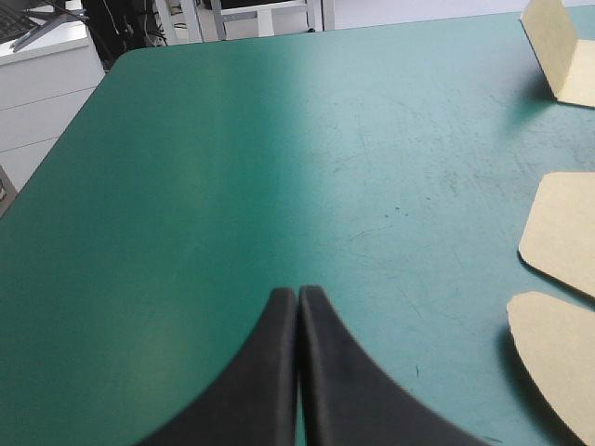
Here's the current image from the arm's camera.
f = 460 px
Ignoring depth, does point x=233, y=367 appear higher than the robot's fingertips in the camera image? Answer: no
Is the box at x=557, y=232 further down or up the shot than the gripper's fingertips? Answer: up
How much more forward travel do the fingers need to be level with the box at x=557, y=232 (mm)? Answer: 202
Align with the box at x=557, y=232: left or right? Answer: right
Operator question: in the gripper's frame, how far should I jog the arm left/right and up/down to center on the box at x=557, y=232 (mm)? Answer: 190 to the right and 69 down
